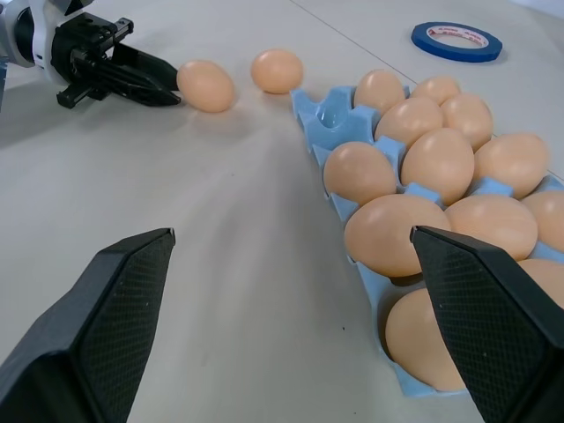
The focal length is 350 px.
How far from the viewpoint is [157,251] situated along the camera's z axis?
9.0cm

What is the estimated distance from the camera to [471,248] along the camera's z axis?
0.08 m

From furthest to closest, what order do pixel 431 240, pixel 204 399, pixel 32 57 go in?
pixel 32 57, pixel 204 399, pixel 431 240

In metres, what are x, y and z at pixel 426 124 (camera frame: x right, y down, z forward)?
(0.100, -0.057, 0.233)

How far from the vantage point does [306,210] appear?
23.6 centimetres

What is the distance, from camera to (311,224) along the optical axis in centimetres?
22.7

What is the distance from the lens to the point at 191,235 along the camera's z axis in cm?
21.6

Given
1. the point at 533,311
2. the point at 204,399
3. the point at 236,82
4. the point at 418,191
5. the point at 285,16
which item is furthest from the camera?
the point at 285,16

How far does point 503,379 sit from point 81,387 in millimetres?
75

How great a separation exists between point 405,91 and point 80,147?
0.888 ft

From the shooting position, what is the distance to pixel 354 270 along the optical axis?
20.4 centimetres

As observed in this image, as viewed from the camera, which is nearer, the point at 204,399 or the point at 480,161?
the point at 204,399

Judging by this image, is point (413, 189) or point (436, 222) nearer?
point (436, 222)

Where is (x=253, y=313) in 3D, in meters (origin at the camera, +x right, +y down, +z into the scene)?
(-0.013, 0.054, 0.182)

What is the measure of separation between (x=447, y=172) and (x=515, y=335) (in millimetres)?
159

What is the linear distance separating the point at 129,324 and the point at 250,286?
12.4cm

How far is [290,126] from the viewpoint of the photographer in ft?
1.01

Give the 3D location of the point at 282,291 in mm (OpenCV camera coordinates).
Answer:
(3, 45, 192)

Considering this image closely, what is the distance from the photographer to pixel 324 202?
243 millimetres

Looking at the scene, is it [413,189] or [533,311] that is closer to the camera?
[533,311]

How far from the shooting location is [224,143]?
0.29 m

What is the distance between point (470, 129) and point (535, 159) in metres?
0.05

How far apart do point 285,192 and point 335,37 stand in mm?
314
